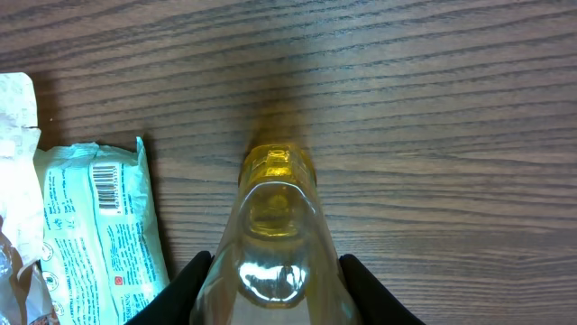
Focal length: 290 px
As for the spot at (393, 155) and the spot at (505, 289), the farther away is the spot at (505, 289).
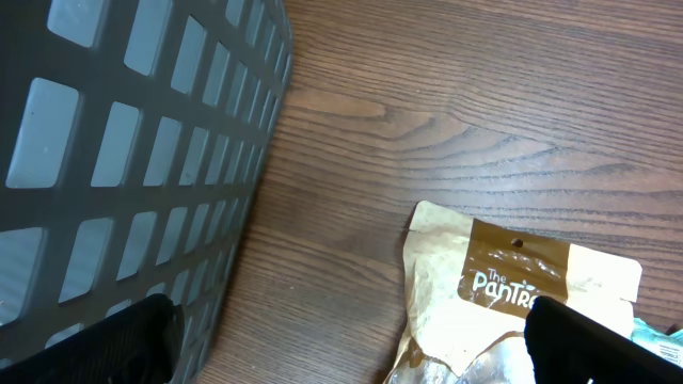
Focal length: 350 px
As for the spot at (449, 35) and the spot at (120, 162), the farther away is the spot at (449, 35).
